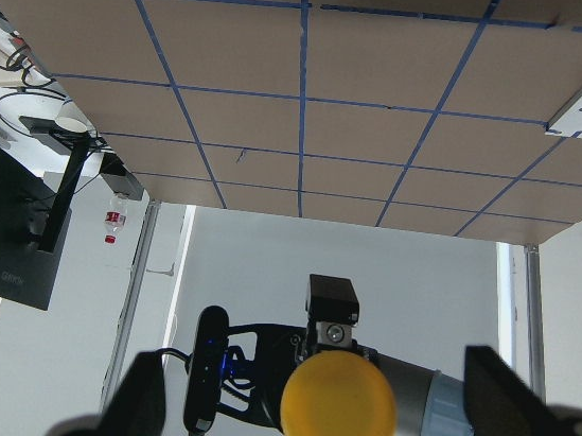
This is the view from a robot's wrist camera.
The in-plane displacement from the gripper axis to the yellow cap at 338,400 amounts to 2.1cm right and 6.7cm down.
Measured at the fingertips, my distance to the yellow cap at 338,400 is 11.4cm.
